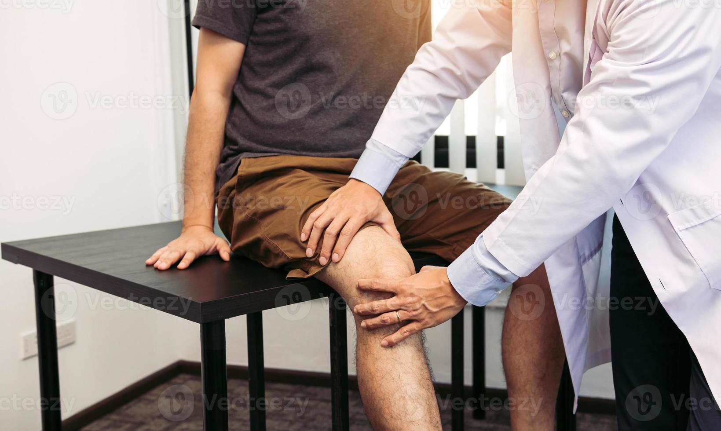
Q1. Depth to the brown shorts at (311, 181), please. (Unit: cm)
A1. It's roughly 171 cm from the lens.

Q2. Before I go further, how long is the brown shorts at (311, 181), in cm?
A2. Best guess, 56 cm.

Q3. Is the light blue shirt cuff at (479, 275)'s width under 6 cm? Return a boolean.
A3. false

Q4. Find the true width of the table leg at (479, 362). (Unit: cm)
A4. Somewhere near 3 cm.

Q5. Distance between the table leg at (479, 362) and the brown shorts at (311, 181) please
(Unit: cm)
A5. approx 112 cm

